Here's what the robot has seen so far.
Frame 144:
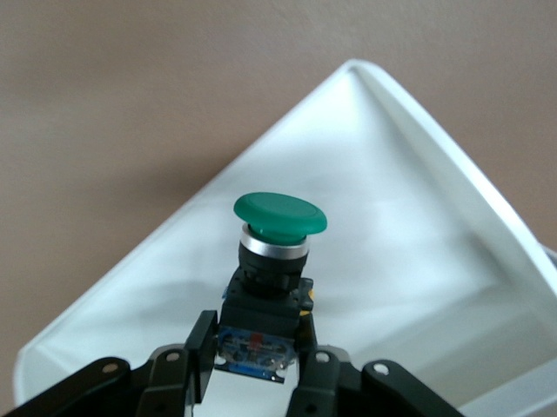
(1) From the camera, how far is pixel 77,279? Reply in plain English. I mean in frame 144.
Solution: The distance between the lens and pixel 77,279 is 29.2 cm.
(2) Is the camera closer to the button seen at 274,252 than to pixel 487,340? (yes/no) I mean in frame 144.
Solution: Yes.
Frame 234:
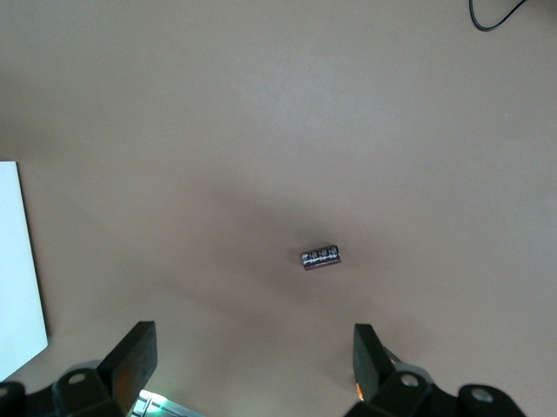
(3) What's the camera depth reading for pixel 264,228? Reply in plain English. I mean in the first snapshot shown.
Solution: The range from the camera to pixel 264,228 is 13.3 cm.
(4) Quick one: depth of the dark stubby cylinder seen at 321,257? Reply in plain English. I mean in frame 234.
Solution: The distance between the camera and the dark stubby cylinder seen at 321,257 comes out to 55.2 cm.
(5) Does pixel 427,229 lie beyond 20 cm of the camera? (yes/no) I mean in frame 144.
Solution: Yes.
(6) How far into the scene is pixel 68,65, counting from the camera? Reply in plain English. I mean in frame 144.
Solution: The depth at pixel 68,65 is 23.3 cm.
